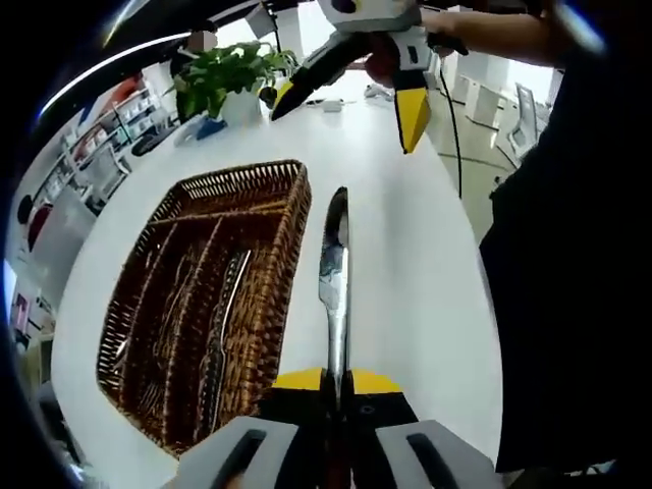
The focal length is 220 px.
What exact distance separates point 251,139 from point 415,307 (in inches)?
20.57

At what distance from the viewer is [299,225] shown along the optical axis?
234mm

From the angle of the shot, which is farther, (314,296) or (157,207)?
(157,207)

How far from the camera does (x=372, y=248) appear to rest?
23.3 centimetres

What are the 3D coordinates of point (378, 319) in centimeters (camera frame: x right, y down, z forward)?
(3.8, 5.1, 19.0)

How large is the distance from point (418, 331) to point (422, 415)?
7.8 cm

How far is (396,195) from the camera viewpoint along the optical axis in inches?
10.98

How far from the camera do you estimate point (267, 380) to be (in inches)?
5.91

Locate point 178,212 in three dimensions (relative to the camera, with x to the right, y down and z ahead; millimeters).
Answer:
(-283, -92, 298)

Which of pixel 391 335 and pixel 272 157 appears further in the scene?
pixel 272 157

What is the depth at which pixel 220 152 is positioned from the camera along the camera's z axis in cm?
42.6

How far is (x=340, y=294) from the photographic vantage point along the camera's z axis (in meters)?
0.129

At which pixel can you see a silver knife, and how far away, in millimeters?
(334, 275), 134 millimeters

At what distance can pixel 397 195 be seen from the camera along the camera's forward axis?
0.915ft

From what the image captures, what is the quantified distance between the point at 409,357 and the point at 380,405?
0.112 m

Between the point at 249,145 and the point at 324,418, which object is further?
the point at 249,145

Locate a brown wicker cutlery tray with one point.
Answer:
(260, 219)

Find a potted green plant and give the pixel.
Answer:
(229,76)

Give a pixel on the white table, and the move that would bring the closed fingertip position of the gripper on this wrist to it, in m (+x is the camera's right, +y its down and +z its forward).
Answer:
(408,255), offset (0.079, -0.060, 0.101)

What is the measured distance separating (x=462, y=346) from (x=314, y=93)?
3.081 ft

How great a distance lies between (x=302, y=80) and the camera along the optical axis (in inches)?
6.29
